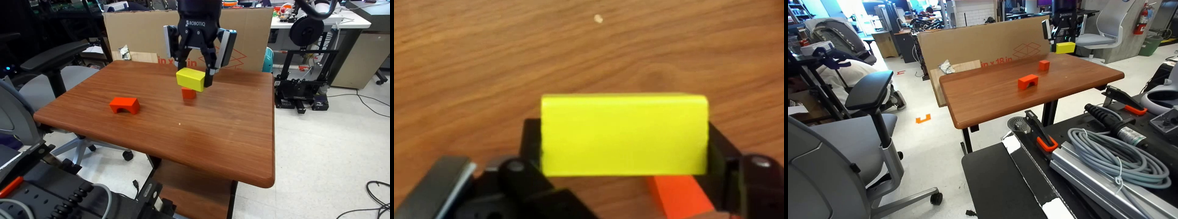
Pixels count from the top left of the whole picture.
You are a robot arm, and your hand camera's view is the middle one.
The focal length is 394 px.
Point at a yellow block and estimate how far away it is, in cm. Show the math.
Location: (624, 135)
Edge pixels: (541, 135), (708, 134)
Size in pixels = √((708 - 541)² + (135 - 134)²) = 167 px
Actual size ≈ 6.1 cm
Depth = focal length × actual size / size in pixels = 394 × 6.1 / 167 = 14.4 cm
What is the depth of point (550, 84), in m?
0.242
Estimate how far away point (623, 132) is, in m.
0.141
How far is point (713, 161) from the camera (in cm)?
14.0
